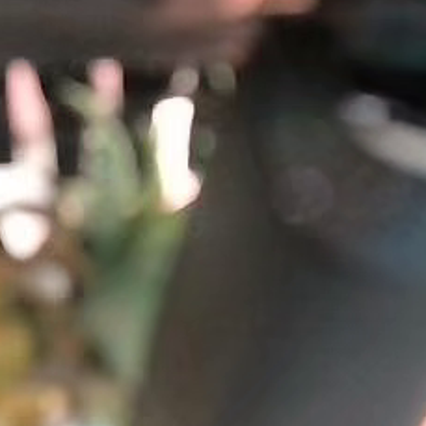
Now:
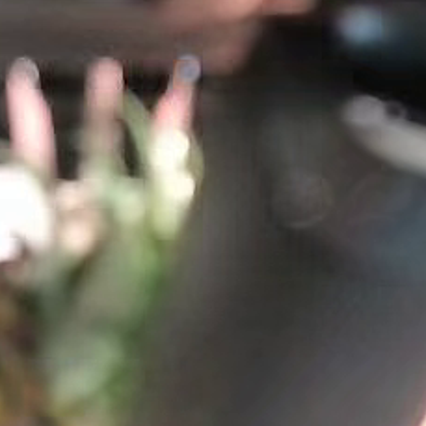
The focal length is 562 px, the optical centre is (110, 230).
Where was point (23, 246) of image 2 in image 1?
moved
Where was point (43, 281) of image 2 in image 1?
moved
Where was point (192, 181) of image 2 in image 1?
on the gripper
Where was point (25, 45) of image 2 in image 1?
on the gripper
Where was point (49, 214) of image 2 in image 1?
out of view
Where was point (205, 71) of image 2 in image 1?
on the gripper
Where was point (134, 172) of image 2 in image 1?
out of view
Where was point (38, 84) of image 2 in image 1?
on the gripper
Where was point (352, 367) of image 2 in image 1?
on the gripper
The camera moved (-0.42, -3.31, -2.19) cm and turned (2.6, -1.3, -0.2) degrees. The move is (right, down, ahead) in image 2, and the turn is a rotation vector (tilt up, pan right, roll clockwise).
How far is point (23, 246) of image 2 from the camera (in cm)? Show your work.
Match in image 1: it moved, so can't triangulate
Estimated depth ≈ 16.1 cm
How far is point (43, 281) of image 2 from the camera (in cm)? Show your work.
Match in image 1: it moved, so can't triangulate
Estimated depth ≈ 15.9 cm
